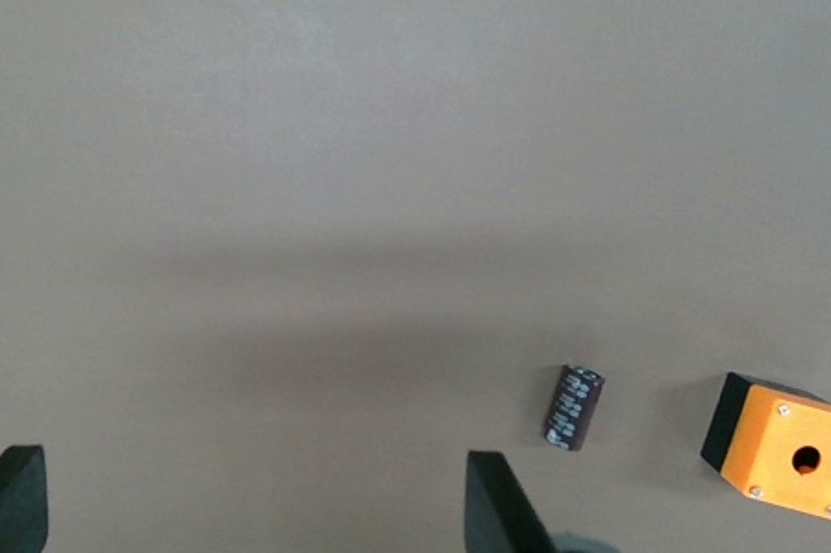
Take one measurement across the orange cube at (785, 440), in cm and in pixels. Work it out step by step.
True span: about 8.1 cm
Opposite edges: (765, 501), (801, 396)
Span in pixels = sqrt((801 - 765)^2 + (501 - 396)^2) = 111 px
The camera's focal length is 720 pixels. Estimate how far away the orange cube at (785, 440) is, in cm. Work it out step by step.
Distance = focal length * true span / span in pixels = 720 * 8.1 / 111 = 52.5 cm
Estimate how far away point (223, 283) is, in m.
0.580
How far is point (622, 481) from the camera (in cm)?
58.6
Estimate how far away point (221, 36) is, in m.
0.559
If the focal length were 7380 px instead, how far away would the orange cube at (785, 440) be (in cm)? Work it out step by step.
Distance = focal length * true span / span in pixels = 7380 * 8.1 / 111 = 538.5 cm
